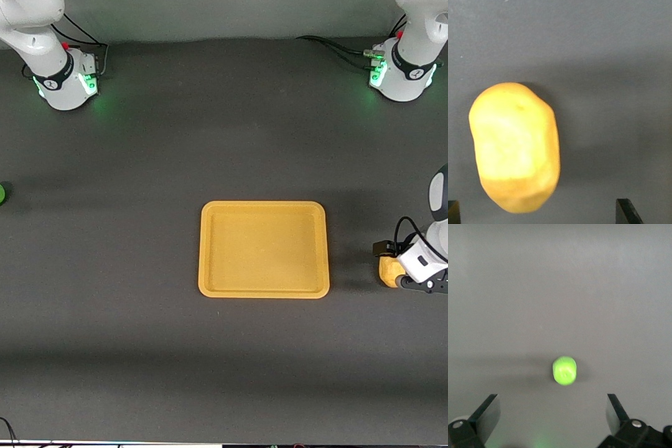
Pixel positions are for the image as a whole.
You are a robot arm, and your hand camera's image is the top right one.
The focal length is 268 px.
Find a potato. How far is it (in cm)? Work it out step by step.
Location: (515, 148)
Edges: (505, 83), (528, 213)
Size in the image = √((528 − 505)² + (213 − 83)²) = 132 px
Actual size ≈ 9.2 cm
Distance = focal length × actual size ÷ size in the image = 268 × 9.2 ÷ 132 = 18.7 cm
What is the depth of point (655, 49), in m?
0.21
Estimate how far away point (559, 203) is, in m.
0.25
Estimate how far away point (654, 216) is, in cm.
26.0
